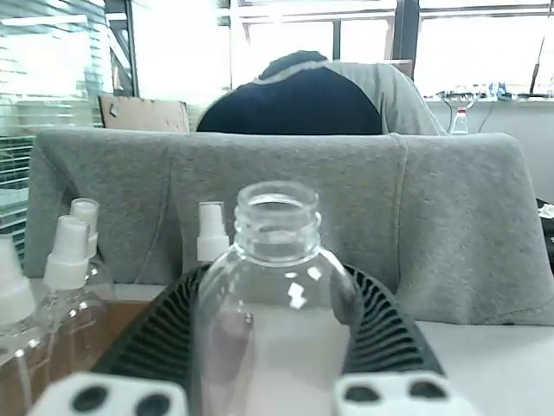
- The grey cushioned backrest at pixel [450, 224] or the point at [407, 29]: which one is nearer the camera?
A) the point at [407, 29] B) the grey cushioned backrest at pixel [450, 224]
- B)
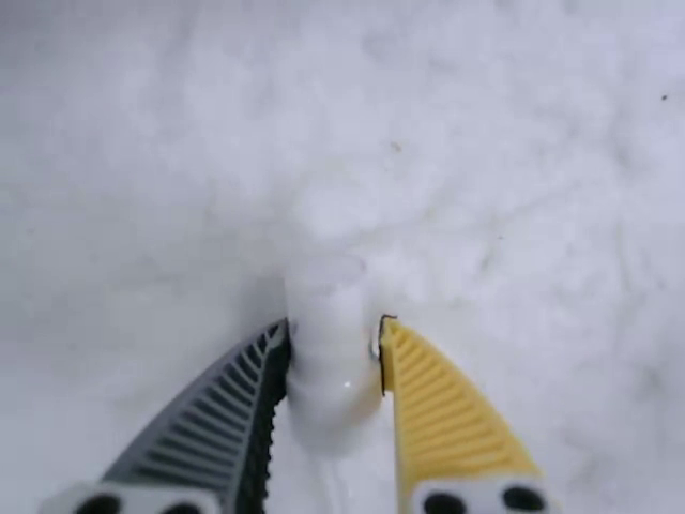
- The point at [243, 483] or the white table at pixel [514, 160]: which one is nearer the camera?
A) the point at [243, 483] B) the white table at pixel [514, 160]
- A)
